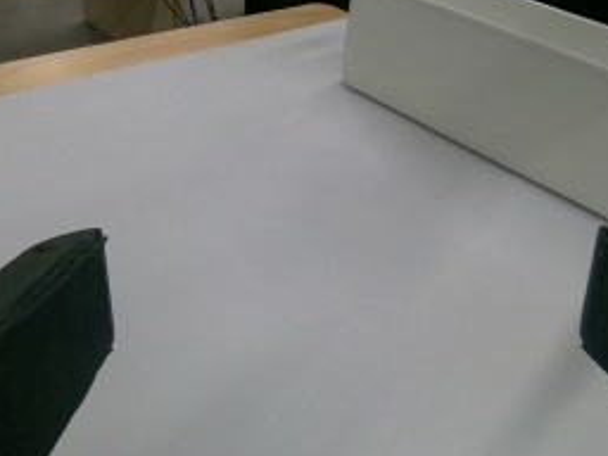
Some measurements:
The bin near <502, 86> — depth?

About 14.0 inches.

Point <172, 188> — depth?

About 12.3 inches.

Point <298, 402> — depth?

About 8.5 inches.

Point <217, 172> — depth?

About 13.0 inches.

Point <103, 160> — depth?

About 12.7 inches.

